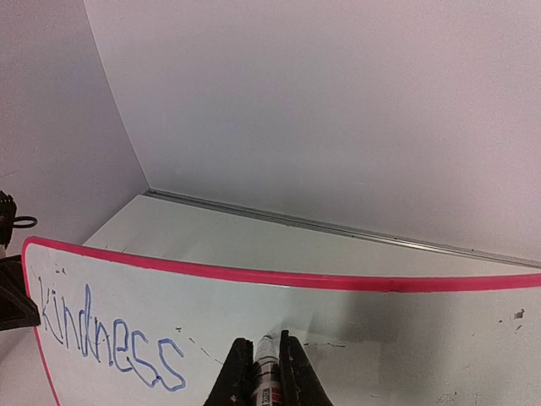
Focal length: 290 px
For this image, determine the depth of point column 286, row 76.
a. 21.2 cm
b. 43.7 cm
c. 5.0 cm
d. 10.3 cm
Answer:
b. 43.7 cm
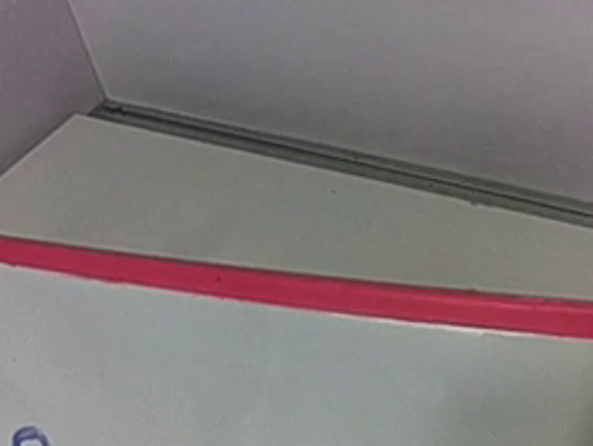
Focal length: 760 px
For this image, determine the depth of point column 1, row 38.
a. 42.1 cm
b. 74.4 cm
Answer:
b. 74.4 cm
